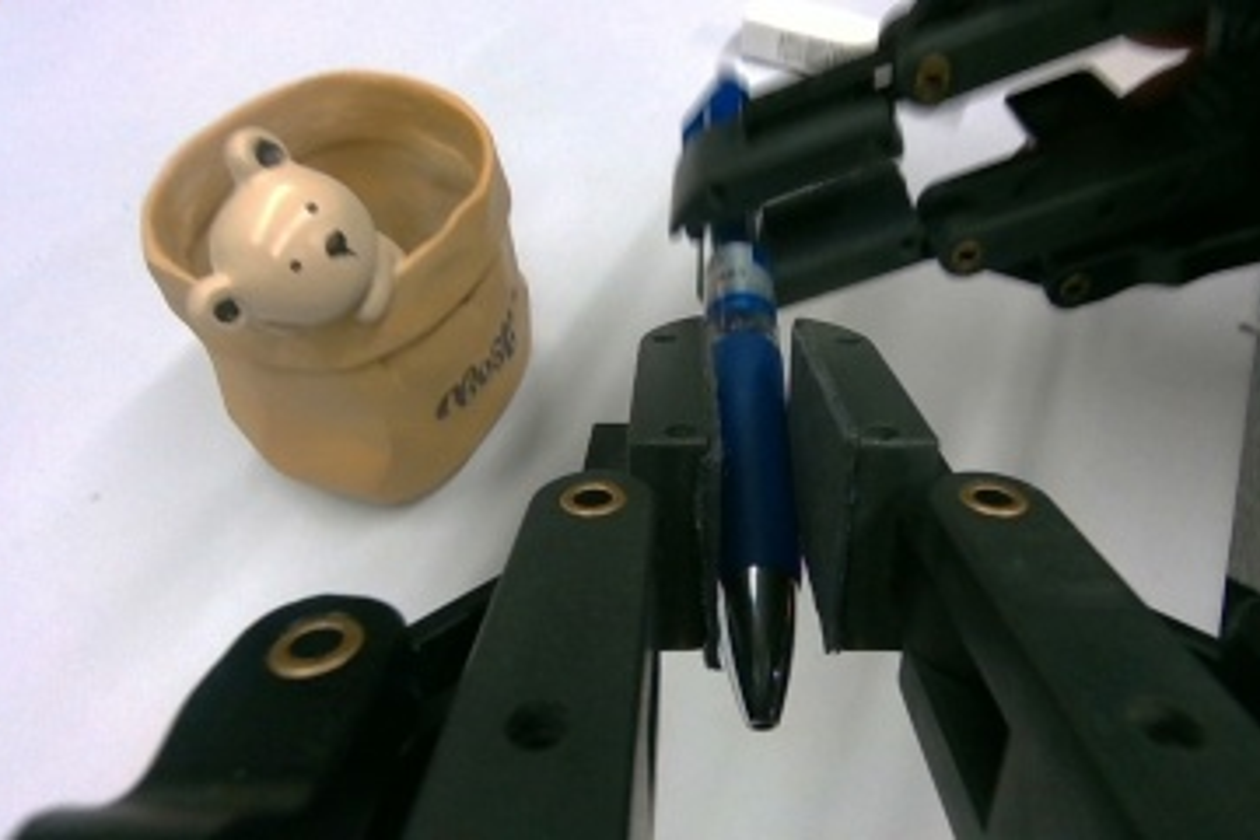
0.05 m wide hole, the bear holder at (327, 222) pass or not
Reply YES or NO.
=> NO.
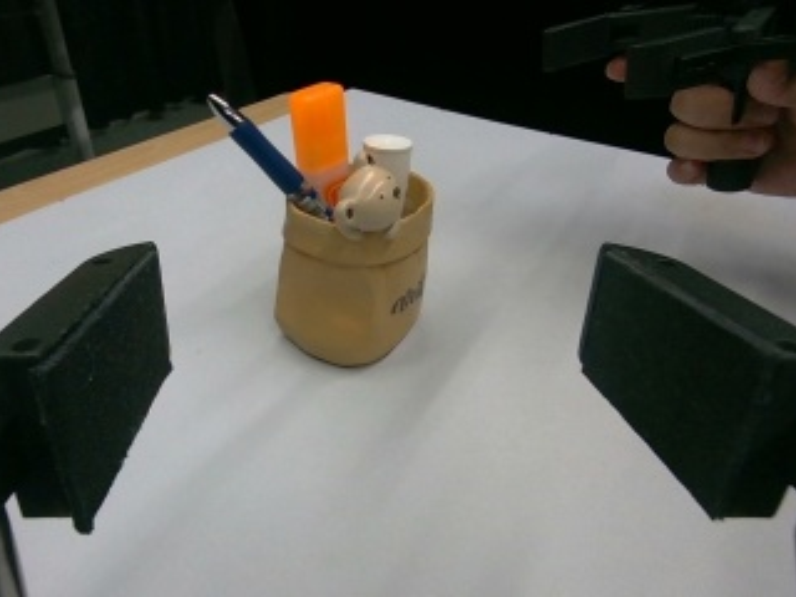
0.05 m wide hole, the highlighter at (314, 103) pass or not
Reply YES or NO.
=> YES.
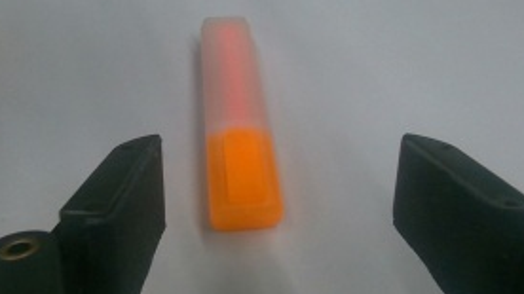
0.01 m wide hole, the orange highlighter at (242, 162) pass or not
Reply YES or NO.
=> NO.
